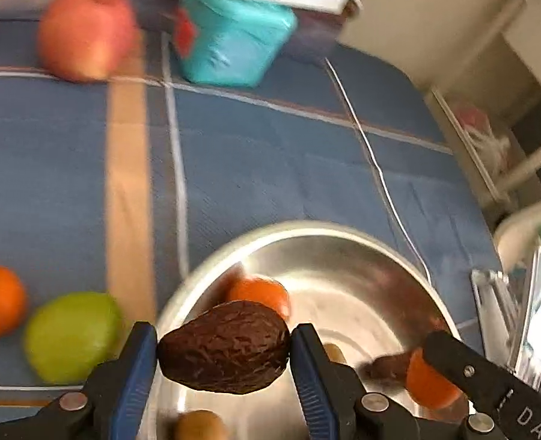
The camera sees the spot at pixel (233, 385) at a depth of 0.109m.
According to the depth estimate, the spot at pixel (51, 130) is 0.206m from the camera.
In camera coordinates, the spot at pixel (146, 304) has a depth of 0.188m.
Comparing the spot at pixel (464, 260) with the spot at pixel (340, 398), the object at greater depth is the spot at pixel (464, 260).
